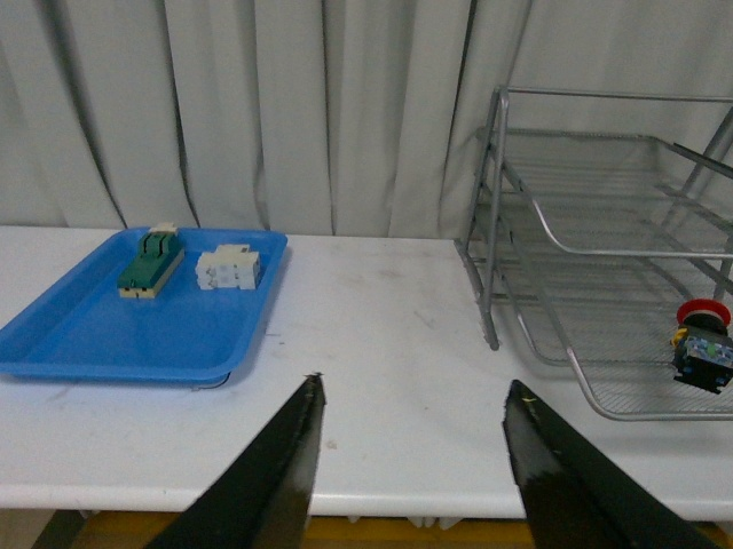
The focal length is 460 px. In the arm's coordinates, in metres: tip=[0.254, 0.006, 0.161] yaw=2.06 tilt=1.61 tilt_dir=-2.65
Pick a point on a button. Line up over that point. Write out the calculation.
Button: at (701, 344)
Going straight down, the gripper lands: below the picture
Gap right in the picture ≈ 0.259 m
Gap up in the picture ≈ 0.208 m
Picture right, in the arm's axes = (cos(yaw), sin(yaw)) = (cos(2.06), sin(2.06)) = (-0.470, 0.883)
Picture up, in the arm's axes = (-sin(yaw), cos(yaw)) = (-0.883, -0.470)
Move = gap right × picture right + gap up × picture up = 0.259 × (-0.470, 0.883) + 0.208 × (-0.883, -0.470) = (-0.305, 0.131) m
Target = tip + move = (0.254, 0.006) + (-0.305, 0.131) = (-0.051, 0.137) m
Distance to move = √((-0.305)² + 0.131²) = 0.332 m
Lined up already (within 0.02 m)? 0.332 ≥ 0.02, so no
